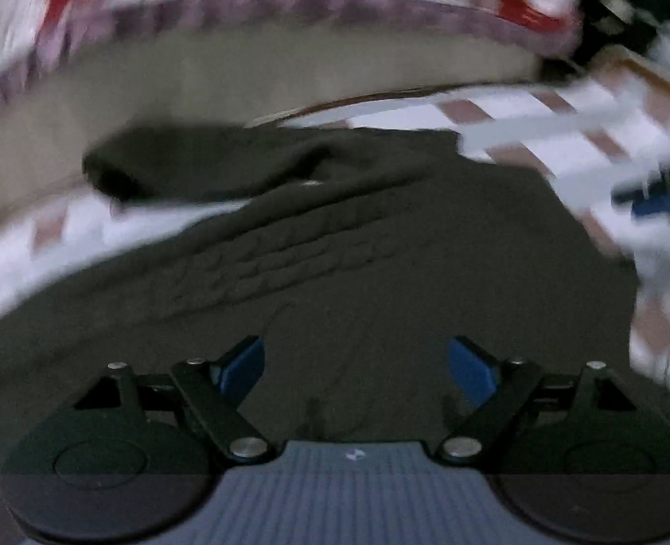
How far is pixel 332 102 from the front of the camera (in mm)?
507

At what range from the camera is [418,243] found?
338mm

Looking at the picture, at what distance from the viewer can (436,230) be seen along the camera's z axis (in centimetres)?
34.6

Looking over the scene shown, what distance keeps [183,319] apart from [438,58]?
0.508 m

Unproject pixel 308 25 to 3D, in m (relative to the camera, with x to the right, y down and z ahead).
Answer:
(-0.037, -0.318, 0.395)

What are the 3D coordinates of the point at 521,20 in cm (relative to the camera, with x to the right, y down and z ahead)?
(29.7, -40.5, 42.9)

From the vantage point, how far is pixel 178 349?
0.280 metres

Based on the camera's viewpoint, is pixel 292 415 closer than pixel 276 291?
Yes

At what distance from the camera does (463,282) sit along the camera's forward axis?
30.8 cm

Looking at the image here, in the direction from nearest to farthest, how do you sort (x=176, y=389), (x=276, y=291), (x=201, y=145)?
(x=176, y=389) → (x=276, y=291) → (x=201, y=145)

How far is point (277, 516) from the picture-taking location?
0.045m

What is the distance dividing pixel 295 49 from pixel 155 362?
412 millimetres

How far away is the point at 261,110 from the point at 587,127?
1.766ft

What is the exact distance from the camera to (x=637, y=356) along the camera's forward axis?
0.255m

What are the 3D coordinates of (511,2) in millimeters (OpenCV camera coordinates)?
(272, -421, 404)

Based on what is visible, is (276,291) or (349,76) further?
(349,76)

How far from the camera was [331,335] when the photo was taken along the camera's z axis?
0.938 ft

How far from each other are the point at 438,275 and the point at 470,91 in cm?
40.7

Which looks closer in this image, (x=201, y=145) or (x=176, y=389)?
(x=176, y=389)

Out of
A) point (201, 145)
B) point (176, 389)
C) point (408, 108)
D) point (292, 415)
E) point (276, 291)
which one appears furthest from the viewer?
point (408, 108)

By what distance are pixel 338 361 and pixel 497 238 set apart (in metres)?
0.197

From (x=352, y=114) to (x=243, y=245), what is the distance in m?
0.290

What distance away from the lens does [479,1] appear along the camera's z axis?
0.399 m
